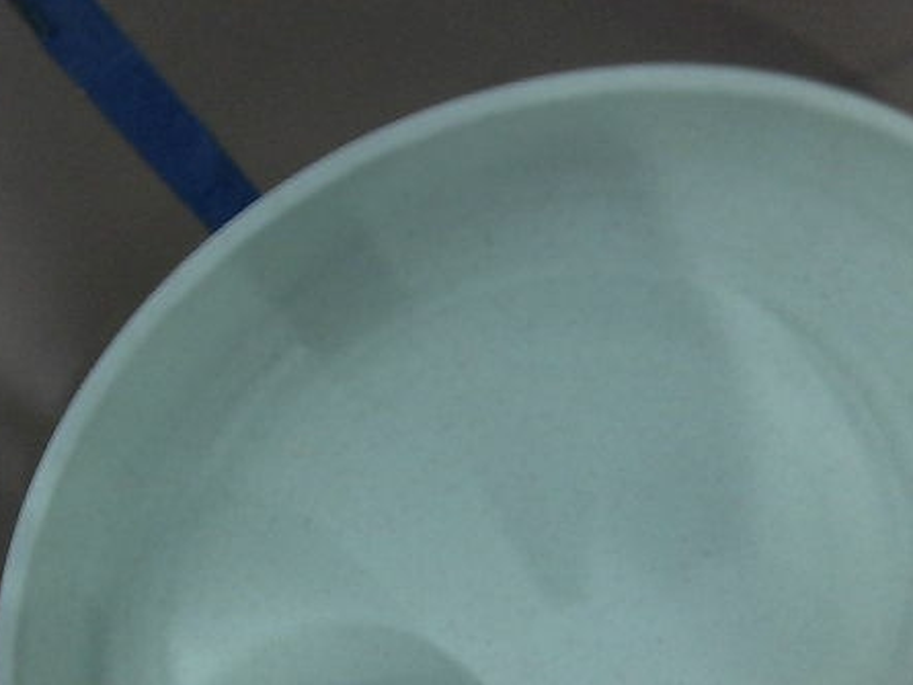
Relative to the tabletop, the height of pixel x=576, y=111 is twenty-three millimetres.
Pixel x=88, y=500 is nineteen millimetres above the tabletop.
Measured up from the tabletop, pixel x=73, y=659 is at sixteen millimetres.
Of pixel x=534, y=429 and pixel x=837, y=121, pixel x=534, y=429 is lower.
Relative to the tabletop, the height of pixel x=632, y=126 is twenty millimetres.
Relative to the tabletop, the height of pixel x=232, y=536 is zero millimetres.
